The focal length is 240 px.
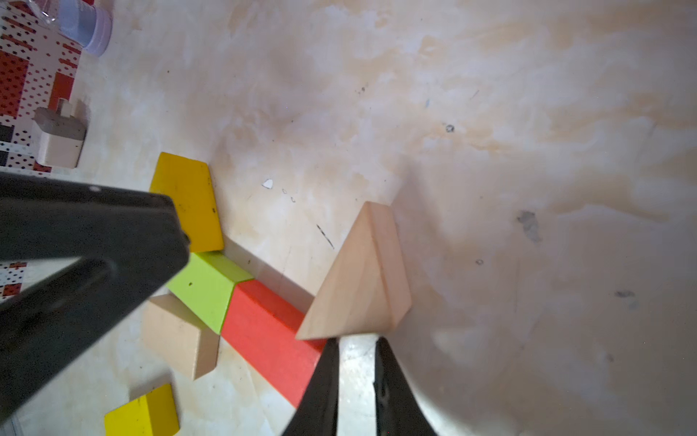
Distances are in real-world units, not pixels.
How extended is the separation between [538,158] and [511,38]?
0.149 ft

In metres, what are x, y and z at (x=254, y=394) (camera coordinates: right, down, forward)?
(-0.054, 0.096, 0.139)

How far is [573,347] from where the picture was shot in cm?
8.1

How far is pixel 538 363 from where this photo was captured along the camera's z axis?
0.279ft

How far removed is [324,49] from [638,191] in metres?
0.140

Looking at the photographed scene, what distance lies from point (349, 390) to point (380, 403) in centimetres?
3.3

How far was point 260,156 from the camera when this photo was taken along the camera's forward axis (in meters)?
0.147

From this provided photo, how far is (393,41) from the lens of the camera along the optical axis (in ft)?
0.376

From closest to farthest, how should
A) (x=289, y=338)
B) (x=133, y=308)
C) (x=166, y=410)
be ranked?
(x=133, y=308) < (x=289, y=338) < (x=166, y=410)

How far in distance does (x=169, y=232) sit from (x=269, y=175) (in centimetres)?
8.2

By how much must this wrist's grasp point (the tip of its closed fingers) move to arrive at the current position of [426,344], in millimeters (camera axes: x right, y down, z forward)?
(31, -1, 6)

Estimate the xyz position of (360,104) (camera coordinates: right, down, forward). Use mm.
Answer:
(5, -50, 120)

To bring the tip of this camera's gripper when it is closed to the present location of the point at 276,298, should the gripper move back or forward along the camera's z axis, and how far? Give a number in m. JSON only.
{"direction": "forward", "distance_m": 0.035}

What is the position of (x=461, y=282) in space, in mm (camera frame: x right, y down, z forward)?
(44, 25, 97)

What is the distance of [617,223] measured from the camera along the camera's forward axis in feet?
0.257

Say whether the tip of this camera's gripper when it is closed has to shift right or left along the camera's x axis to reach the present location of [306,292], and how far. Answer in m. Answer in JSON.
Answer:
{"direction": "left", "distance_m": 0.023}

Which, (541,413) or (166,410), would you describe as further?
(166,410)

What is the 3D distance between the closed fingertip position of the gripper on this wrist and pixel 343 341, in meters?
0.022

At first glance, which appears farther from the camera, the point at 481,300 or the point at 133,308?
the point at 481,300

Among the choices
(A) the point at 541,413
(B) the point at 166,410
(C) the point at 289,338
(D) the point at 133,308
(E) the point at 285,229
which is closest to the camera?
(D) the point at 133,308

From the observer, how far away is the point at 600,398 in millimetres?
78

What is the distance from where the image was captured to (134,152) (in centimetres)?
21.0

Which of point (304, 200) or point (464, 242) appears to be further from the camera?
point (304, 200)

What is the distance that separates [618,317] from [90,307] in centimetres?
14.6

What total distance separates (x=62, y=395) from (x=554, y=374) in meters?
0.407

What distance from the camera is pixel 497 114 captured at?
3.72 inches

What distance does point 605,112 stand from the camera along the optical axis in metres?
0.081
